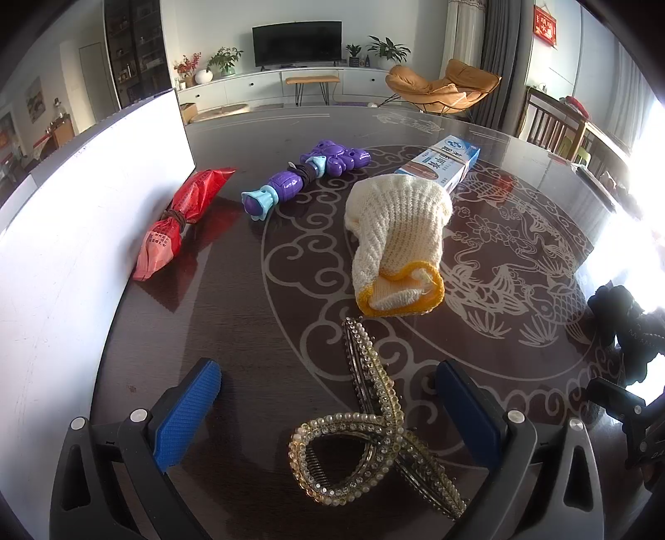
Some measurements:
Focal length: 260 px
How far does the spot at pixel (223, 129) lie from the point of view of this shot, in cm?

About 32.0 centimeters.

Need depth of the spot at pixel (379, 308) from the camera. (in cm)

The spot at pixel (379, 308) sits about 11.6 centimeters away.

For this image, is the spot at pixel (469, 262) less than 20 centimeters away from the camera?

yep

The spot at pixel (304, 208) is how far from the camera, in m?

It's roughly 0.185 meters from the lens.

